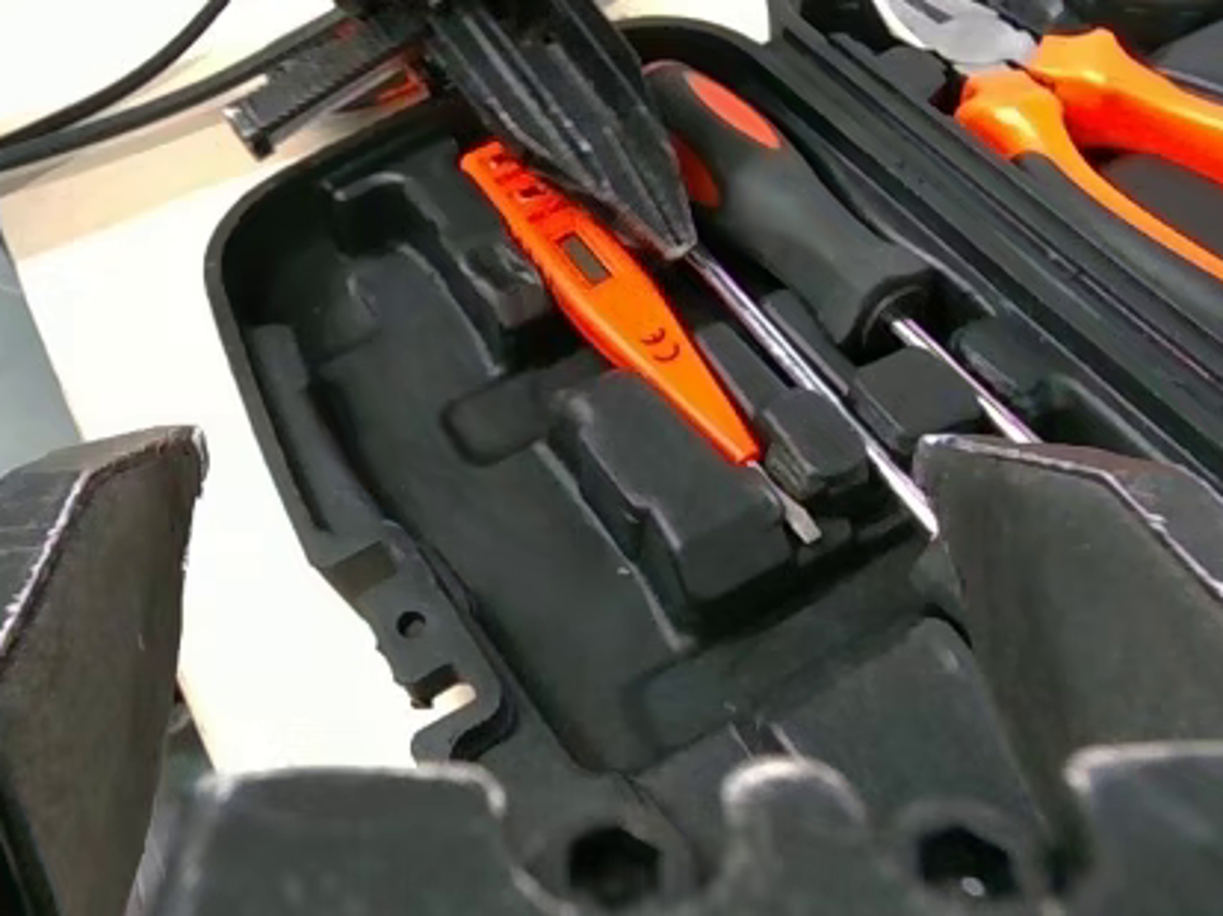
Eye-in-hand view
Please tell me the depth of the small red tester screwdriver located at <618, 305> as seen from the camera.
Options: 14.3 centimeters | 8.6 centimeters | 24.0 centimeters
24.0 centimeters

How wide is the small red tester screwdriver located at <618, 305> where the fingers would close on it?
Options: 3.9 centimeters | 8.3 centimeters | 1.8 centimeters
1.8 centimeters

